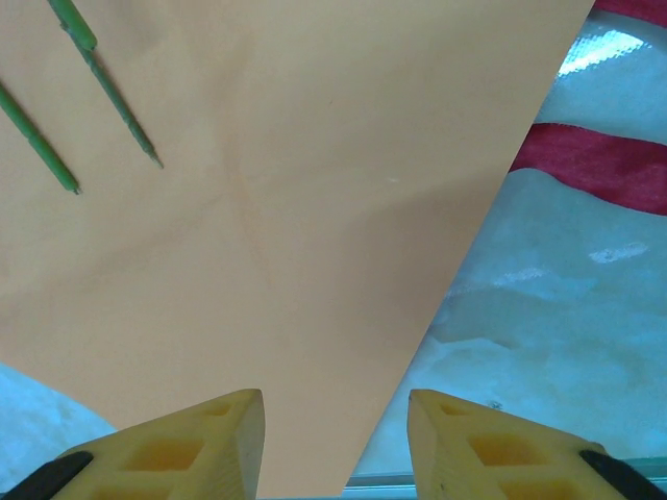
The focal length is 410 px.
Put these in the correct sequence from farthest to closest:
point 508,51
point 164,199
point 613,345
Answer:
point 164,199 → point 613,345 → point 508,51

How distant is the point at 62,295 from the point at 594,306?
0.856ft

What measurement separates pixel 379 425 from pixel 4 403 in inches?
11.01

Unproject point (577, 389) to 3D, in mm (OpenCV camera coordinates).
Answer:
(93, 51, 155)

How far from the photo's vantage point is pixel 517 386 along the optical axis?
0.534 ft

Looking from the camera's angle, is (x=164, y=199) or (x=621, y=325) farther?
(x=164, y=199)

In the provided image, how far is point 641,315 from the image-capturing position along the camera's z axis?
0.139m

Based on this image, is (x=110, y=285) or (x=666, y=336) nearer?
(x=666, y=336)

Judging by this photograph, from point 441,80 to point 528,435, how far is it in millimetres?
109

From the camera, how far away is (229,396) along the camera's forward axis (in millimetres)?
85

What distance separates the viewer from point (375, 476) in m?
0.204

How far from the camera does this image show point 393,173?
0.148 m

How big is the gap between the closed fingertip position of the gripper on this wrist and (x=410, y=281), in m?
0.078

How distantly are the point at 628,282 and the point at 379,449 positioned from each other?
13.0 cm

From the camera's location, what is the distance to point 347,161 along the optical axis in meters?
0.152

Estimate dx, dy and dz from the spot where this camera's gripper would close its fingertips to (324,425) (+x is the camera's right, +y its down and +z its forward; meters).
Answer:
(-0.005, 0.049, 0.109)

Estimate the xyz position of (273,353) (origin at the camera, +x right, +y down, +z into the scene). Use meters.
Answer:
(-0.029, 0.047, 0.196)

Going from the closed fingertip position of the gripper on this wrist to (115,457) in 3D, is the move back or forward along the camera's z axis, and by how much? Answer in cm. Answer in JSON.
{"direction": "back", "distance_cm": 3.0}

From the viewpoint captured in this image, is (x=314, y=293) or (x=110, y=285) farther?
(x=110, y=285)

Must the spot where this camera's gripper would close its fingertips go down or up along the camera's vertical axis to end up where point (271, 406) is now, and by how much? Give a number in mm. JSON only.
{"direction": "down", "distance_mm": 43}

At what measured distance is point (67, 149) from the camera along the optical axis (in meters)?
0.192

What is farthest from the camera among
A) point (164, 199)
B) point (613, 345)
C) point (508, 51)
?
point (164, 199)

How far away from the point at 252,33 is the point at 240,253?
0.087m

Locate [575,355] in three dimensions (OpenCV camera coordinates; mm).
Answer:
(90, 38, 151)

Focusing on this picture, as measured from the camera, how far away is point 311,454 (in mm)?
213

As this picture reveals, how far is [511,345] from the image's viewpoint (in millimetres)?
157

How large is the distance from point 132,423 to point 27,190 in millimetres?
149
